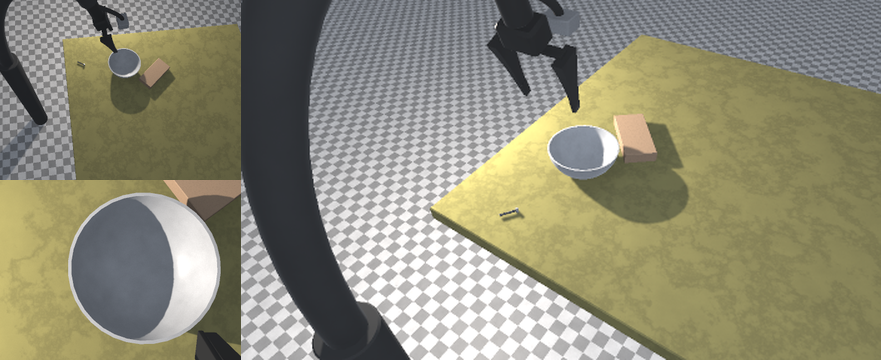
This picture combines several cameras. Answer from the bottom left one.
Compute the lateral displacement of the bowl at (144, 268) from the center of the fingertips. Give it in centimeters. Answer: Right: 4 cm.
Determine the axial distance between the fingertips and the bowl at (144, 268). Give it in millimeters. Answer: 170 mm.
